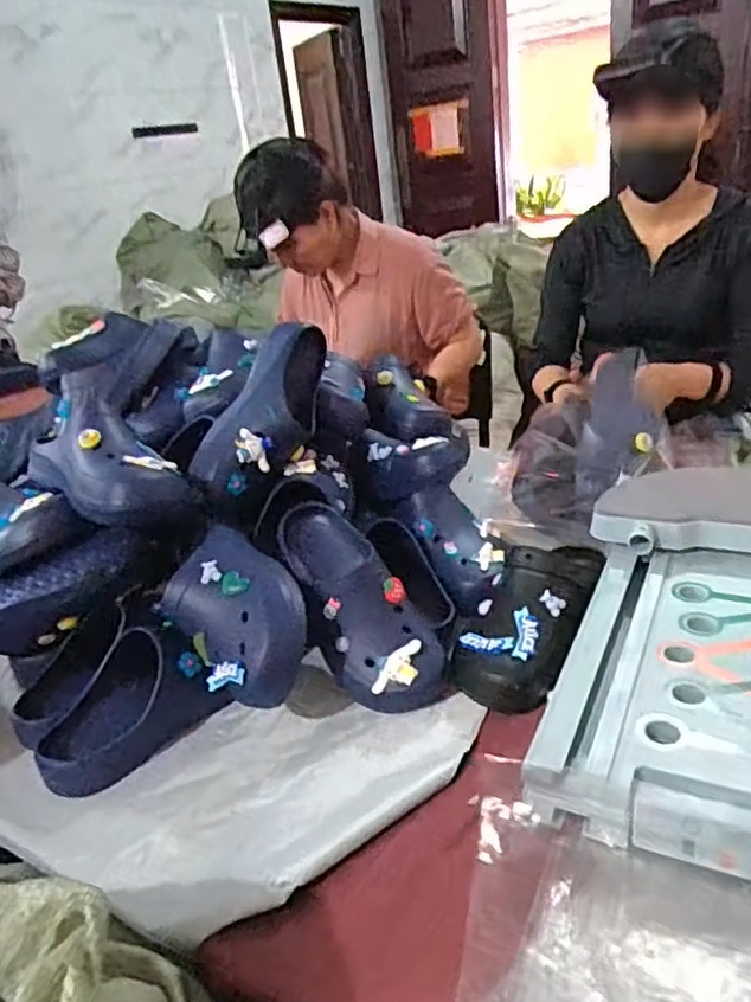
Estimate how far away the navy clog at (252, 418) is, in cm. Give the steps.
Endpoints: (321, 331), (211, 510)
Real size ≈ 26.5 cm
Size in the image = √((321 − 211)² + (510 − 331)²) = 210 px
Focal length ≈ 730 px
Distance = focal length × real size / size in the image = 730 × 26.5 / 210 = 92.1 cm
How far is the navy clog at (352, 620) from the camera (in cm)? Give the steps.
Endpoints: (290, 509), (424, 708)
Real size ≈ 25.3 cm
Size in the image = √((424 − 290)² + (708 − 509)²) = 240 px
Distance = focal length × real size / size in the image = 730 × 25.3 / 240 = 77.0 cm
